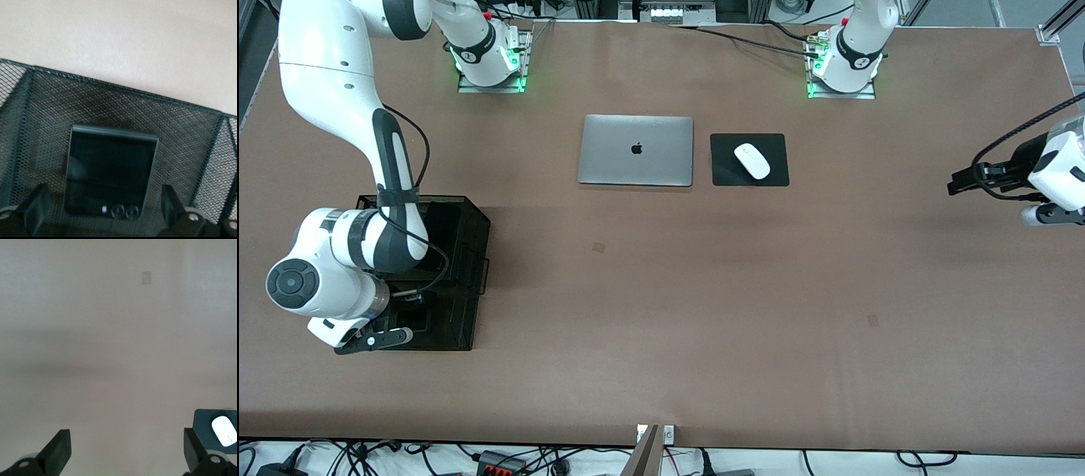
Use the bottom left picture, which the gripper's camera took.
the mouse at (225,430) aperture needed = 5.8 cm
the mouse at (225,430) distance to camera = 57.1 cm
